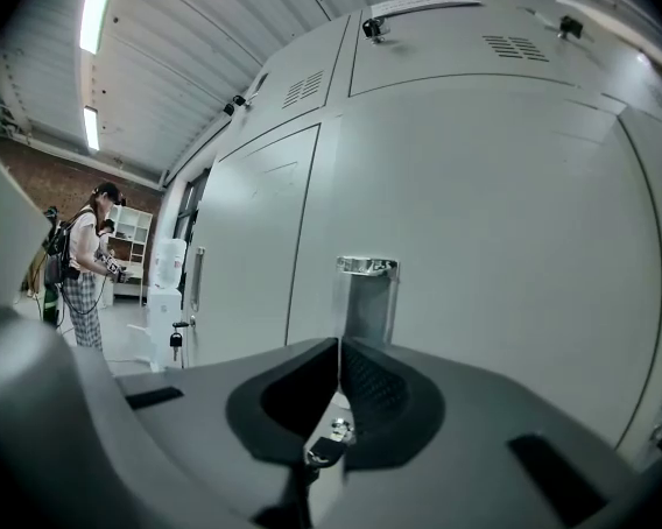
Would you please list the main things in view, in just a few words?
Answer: Gripper jaws, pale cabinet, keys, water dispenser, people, shelves, ceiling lights.
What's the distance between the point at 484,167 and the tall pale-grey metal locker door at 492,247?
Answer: approx. 5.3 centimetres
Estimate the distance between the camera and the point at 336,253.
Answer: approx. 12.9 centimetres
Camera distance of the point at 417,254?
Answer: approx. 10.0 centimetres
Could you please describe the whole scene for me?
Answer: A wide-angle view looks past a grey gripper with black jaw pads towards a large pale metal cabinet with vents near the top. On the left, keys hang from the cabinet, and beyond it are a white water dispenser, a person in a cap and checked trousers wearing a backpack, and a white shelf unit against a brick wall. The room has a pale corrugated ceiling with bright strip lights.
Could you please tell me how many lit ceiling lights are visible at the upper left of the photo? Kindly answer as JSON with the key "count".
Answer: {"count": 2}
